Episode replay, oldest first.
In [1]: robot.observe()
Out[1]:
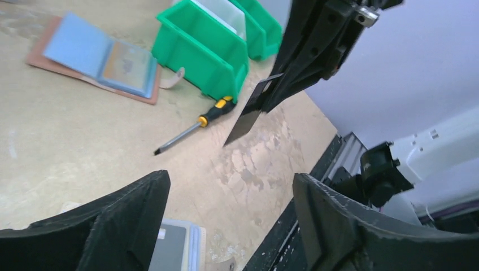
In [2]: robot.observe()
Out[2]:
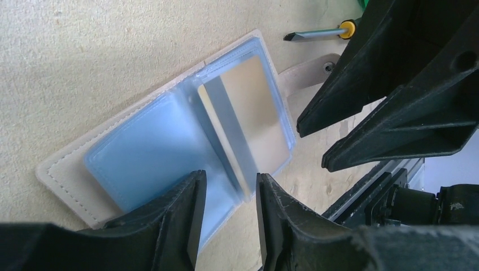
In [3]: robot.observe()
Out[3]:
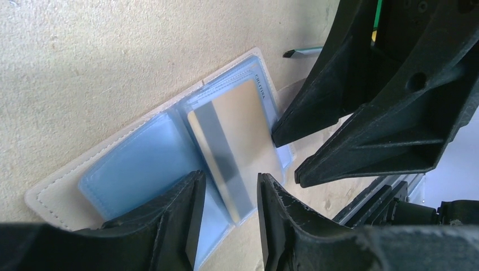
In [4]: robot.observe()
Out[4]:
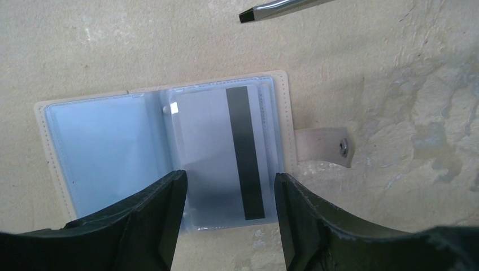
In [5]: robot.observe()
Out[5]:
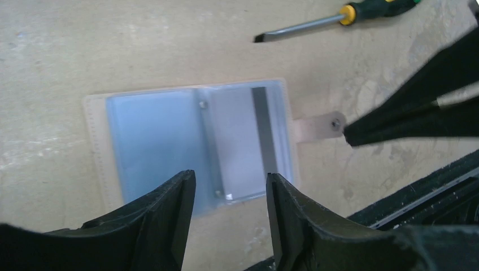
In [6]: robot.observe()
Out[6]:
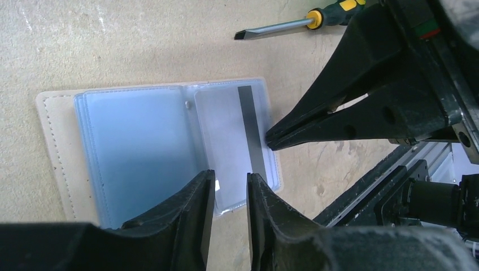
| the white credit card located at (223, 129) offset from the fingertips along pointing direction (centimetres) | 4 |
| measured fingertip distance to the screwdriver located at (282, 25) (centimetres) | 15 |
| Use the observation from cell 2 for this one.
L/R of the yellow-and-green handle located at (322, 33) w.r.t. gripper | right |
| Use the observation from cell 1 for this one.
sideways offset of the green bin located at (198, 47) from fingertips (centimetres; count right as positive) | -6 |
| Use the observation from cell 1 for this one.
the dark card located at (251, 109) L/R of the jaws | right |
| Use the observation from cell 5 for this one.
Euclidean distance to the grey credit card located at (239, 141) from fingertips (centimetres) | 5 |
